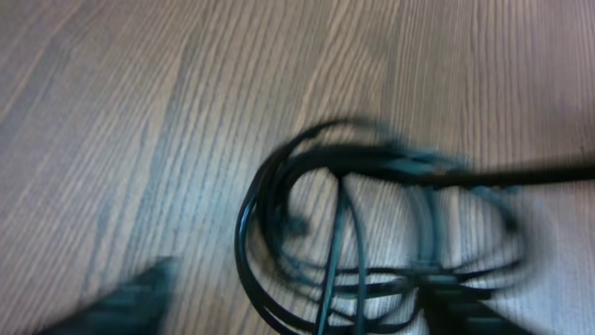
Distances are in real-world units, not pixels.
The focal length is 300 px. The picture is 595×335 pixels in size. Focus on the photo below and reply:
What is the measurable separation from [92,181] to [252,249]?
13.4 cm

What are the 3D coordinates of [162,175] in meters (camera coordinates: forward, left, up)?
(0.243, 0.110, -0.006)

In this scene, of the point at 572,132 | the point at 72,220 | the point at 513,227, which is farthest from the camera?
the point at 572,132

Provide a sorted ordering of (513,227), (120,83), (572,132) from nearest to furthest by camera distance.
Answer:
1. (120,83)
2. (513,227)
3. (572,132)

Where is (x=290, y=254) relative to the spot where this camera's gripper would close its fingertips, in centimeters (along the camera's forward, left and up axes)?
(14.9, 0.6, -3.6)

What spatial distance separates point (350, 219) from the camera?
0.263m

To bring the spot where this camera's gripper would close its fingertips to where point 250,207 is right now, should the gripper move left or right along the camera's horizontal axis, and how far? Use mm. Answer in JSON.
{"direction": "left", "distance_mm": 38}

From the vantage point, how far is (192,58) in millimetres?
277

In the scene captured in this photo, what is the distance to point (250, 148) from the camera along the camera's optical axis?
0.263m

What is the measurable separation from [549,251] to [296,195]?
257 mm

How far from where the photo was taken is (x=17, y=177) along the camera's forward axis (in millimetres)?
222

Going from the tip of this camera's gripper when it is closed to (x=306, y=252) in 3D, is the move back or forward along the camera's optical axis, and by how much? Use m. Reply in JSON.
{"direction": "forward", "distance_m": 0.152}

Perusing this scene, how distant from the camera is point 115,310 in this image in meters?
0.067

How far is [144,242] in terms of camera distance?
0.226 meters

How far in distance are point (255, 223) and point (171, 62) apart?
0.535 ft

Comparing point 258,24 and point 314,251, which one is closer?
point 314,251

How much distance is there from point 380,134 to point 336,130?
45 mm

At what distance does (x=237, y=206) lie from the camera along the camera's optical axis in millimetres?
247

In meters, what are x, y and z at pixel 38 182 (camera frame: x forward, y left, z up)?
(0.224, 0.195, -0.011)

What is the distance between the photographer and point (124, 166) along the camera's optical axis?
0.239 meters

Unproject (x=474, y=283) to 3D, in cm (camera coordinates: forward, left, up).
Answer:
(26.8, -15.8, -10.3)

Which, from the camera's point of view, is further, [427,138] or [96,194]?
[427,138]

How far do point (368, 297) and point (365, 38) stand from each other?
0.256 metres

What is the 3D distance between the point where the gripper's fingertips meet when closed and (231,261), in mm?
153

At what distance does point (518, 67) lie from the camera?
355 millimetres

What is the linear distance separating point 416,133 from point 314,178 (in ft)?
0.383
